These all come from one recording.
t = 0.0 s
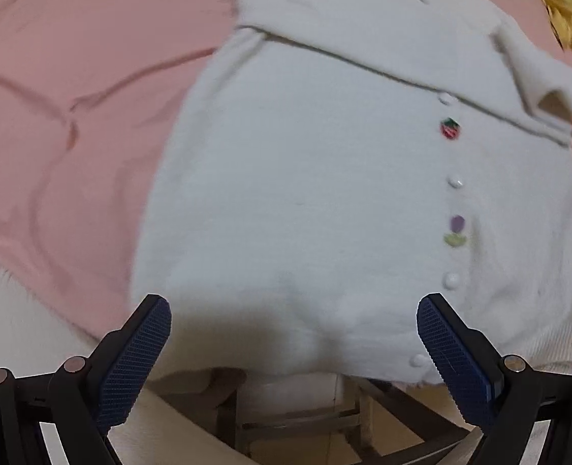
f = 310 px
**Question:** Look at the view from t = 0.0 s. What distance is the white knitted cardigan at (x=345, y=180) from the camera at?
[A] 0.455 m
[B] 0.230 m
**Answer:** [B] 0.230 m

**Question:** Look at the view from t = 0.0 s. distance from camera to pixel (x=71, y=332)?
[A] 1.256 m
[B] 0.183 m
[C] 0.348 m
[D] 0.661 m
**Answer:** [B] 0.183 m

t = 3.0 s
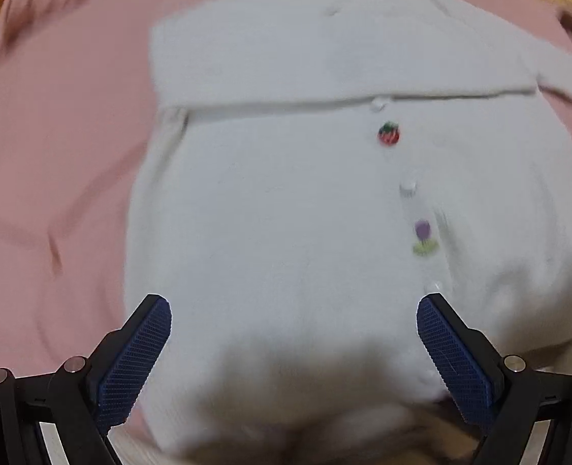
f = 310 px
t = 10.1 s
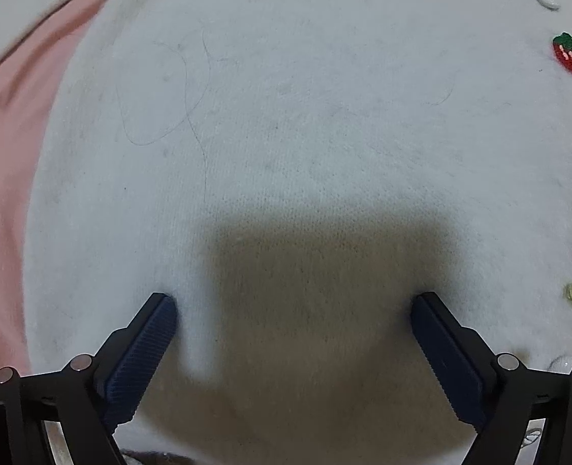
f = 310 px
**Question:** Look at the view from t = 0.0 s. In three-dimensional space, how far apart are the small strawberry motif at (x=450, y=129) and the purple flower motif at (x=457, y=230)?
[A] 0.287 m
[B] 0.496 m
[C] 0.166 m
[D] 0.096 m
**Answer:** [D] 0.096 m

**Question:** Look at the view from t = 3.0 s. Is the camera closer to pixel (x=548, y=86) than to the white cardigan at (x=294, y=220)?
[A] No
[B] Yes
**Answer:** [A] No

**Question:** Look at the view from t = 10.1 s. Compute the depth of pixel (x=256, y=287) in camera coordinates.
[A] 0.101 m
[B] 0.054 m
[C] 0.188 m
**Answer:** [A] 0.101 m

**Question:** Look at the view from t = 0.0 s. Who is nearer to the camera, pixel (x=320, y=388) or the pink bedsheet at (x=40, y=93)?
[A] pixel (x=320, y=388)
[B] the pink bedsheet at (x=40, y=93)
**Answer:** [B] the pink bedsheet at (x=40, y=93)

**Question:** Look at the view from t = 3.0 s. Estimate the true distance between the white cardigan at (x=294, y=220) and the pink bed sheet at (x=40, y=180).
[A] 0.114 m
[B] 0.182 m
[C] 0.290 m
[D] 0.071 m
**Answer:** [C] 0.290 m

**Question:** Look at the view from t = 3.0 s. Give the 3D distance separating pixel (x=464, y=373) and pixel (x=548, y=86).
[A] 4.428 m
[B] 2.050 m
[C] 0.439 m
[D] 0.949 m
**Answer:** [C] 0.439 m

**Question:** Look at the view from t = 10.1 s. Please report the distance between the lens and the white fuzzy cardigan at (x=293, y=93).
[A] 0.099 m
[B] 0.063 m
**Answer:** [A] 0.099 m

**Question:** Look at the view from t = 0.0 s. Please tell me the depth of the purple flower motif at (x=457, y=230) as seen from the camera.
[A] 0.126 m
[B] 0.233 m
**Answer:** [B] 0.233 m

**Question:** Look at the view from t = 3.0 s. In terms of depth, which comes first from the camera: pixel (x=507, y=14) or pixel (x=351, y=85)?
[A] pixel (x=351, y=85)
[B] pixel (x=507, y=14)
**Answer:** [A] pixel (x=351, y=85)

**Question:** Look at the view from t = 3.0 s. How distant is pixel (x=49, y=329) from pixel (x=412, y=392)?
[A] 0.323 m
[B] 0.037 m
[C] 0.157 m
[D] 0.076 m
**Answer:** [A] 0.323 m

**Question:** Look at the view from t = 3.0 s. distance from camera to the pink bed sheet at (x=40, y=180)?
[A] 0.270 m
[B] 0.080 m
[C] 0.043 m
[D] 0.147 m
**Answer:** [A] 0.270 m

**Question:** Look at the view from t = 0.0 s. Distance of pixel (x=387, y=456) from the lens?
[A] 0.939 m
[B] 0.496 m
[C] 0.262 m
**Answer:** [C] 0.262 m

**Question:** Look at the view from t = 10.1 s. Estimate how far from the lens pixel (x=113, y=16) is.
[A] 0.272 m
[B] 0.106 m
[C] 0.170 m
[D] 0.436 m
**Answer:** [B] 0.106 m

